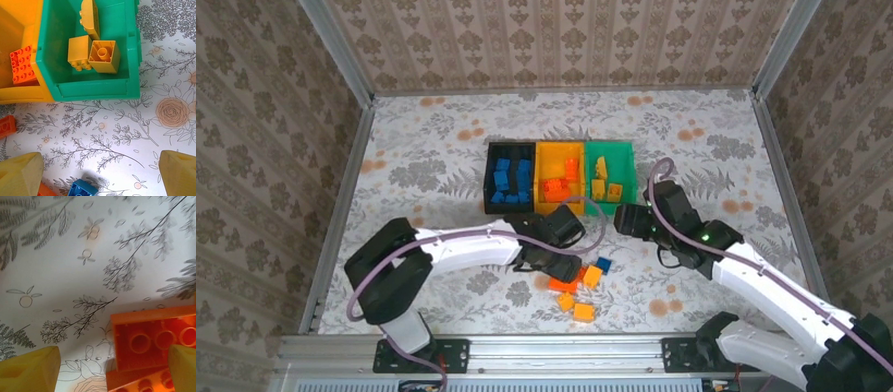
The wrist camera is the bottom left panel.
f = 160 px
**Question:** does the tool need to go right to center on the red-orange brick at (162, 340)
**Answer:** yes

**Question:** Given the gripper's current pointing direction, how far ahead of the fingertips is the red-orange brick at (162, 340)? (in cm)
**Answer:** ~0.8 cm

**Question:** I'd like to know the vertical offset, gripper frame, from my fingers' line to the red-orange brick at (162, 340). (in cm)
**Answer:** up: 0.2 cm

